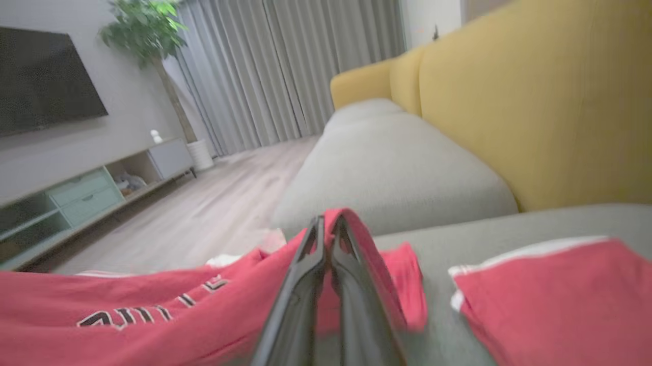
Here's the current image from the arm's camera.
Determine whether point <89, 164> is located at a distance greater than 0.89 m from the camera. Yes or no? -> Yes.
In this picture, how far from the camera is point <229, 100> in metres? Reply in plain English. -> Point <229, 100> sits about 3.56 m away.
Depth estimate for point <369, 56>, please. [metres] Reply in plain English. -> The depth is 3.15 m.
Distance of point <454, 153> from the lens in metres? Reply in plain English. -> Looks like 0.66 m.
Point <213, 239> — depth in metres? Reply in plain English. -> It's 1.38 m away.
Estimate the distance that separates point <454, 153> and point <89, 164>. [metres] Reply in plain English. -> Best guess: 2.82 m.
